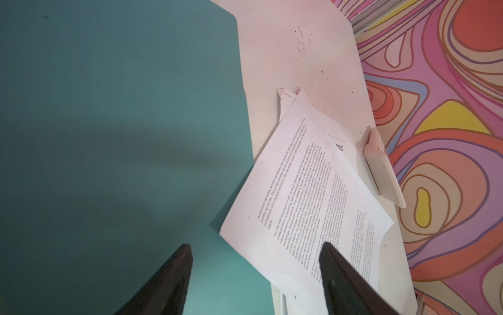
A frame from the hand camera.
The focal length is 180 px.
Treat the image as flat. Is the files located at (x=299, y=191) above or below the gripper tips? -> above
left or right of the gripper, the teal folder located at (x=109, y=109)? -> left
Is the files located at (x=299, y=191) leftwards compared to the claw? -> no
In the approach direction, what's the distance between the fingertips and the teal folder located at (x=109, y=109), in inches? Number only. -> 1.8
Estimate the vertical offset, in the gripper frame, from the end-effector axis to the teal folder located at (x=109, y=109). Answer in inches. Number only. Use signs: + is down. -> -2.5
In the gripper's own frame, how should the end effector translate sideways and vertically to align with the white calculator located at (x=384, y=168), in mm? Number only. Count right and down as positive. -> (+249, +81)
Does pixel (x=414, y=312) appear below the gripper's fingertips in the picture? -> yes
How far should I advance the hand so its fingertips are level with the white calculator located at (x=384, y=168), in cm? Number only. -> 21.8
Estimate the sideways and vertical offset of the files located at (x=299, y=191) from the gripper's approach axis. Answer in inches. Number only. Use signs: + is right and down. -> (+2.3, +1.6)
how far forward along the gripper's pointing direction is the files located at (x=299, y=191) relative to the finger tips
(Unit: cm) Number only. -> 10.6
